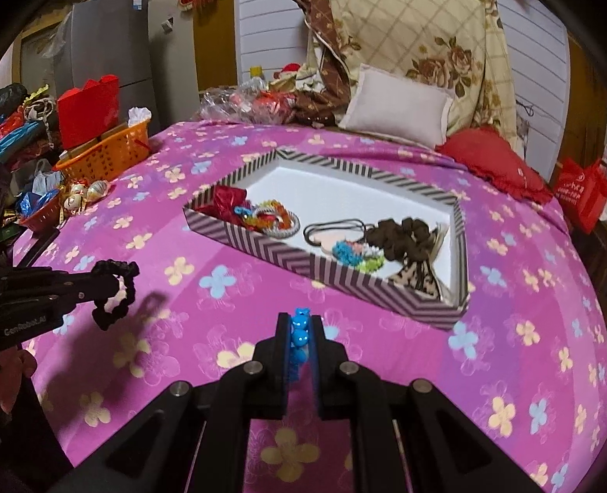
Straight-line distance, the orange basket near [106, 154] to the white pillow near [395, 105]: 38 in.
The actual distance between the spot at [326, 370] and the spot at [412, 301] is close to 5 in.
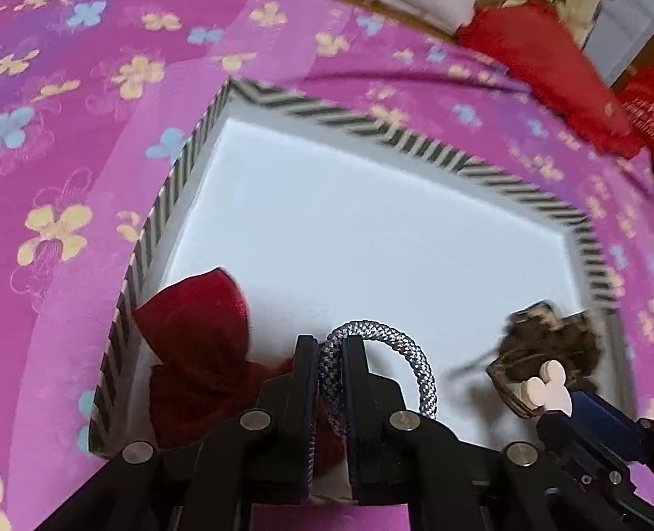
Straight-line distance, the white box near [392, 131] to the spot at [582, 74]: 22 in.
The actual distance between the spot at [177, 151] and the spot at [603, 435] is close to 12 in.
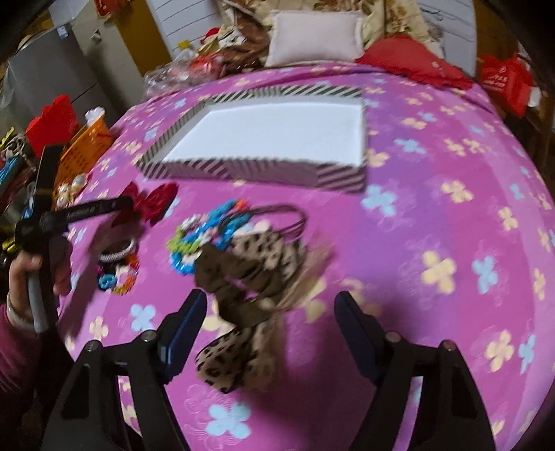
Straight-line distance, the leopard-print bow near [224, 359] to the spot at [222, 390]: 1 in.
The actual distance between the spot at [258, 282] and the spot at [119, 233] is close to 10 in.
